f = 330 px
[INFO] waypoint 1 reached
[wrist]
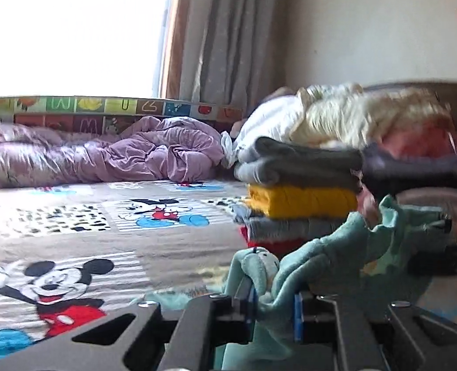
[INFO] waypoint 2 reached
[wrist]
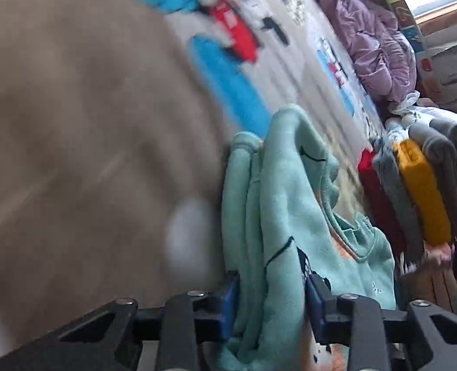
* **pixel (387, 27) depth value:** 1.359 metres
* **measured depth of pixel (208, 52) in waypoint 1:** 1.886 metres
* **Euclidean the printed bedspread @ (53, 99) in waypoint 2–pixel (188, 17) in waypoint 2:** 0.189 metres
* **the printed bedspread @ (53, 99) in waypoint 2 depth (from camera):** 0.150 metres
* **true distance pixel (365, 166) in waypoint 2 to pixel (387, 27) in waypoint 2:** 1.246 metres
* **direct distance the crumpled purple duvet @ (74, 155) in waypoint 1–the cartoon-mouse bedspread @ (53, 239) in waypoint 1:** 0.833 metres
